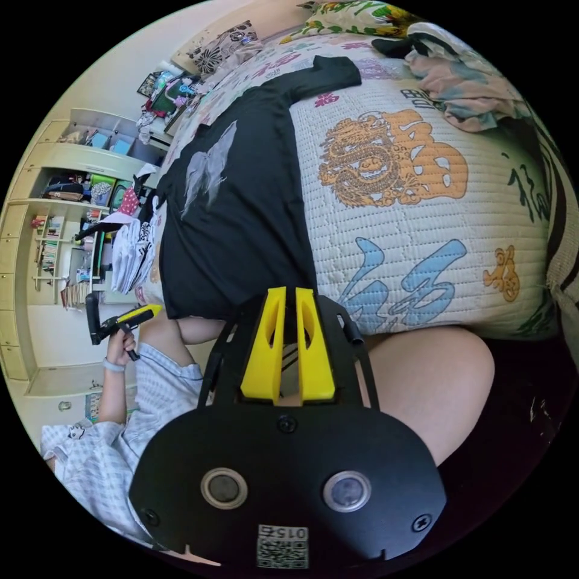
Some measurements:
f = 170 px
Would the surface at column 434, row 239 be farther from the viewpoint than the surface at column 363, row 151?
no
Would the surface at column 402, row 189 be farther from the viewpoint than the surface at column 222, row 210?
no
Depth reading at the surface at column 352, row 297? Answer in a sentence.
Relative to the camera, the surface at column 352, row 297 sits at a depth of 182 millimetres.
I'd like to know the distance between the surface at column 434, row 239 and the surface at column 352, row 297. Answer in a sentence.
The real-world distance between the surface at column 434, row 239 and the surface at column 352, row 297 is approximately 108 millimetres.
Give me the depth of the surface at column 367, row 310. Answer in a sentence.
The distance between the camera and the surface at column 367, row 310 comes out to 179 millimetres.
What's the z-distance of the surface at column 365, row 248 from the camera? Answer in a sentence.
The estimated depth of the surface at column 365, row 248 from the camera is 164 millimetres.
